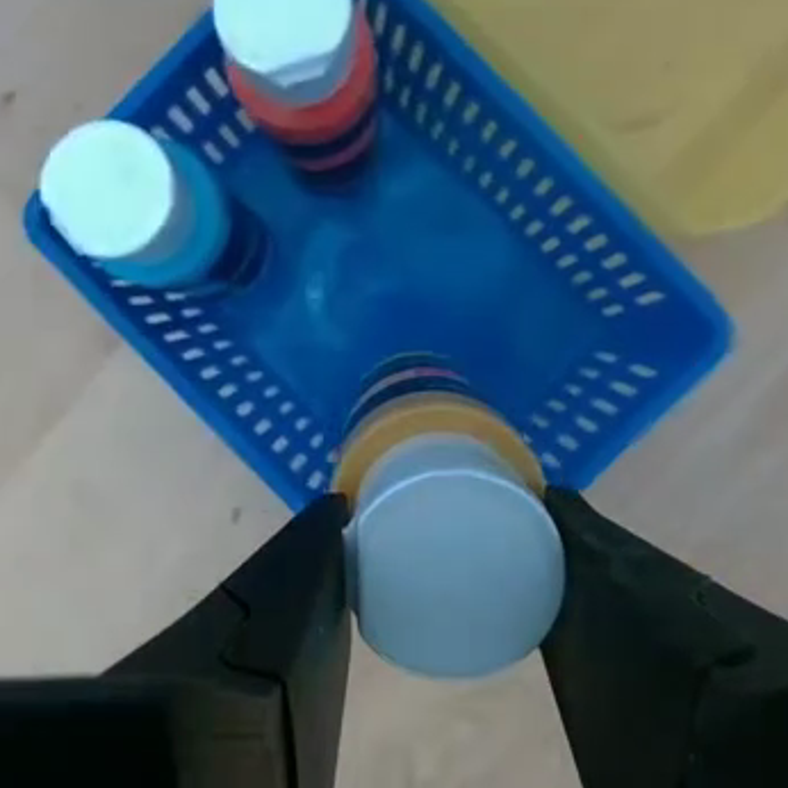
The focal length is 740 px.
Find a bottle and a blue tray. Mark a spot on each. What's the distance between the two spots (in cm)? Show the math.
Bottle: pixel (292, 23), depth ≈ 13.9 cm
Blue tray: pixel (479, 258), depth ≈ 23.8 cm
Gap in the image plane ≈ 5.7 cm
Depth gap = 23.8 - 13.9 = 9.9 cm
Distance = √(gap in the image plane² + depth gap²) = √(5.7² + 9.9²) = 11.4 cm
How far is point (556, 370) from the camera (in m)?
0.237
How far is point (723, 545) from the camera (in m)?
0.245
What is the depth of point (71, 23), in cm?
23.9
